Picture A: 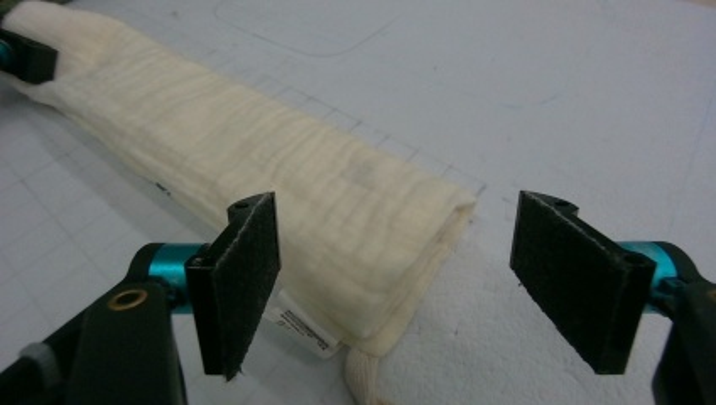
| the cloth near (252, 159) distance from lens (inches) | 6.3 |
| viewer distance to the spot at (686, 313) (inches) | 2.4 |
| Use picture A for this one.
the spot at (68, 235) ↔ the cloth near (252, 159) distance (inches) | 3.8 |
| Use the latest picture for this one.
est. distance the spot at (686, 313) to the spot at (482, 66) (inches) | 8.2 |
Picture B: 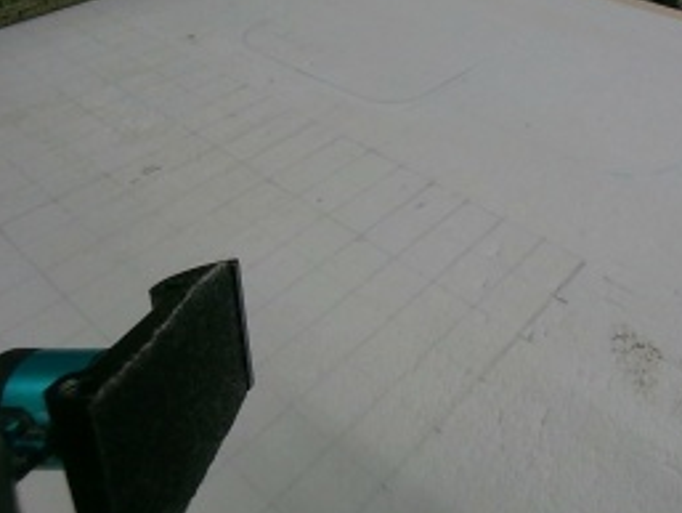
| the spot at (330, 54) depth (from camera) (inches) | 14.3 |
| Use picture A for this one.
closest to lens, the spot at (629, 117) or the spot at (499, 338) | spot at (499, 338) |
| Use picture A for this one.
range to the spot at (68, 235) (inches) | 6.7 |
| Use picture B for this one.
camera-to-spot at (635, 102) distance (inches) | 11.9 |
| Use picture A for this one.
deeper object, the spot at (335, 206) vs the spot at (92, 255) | spot at (92, 255) |
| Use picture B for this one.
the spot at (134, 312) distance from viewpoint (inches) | 8.7 |
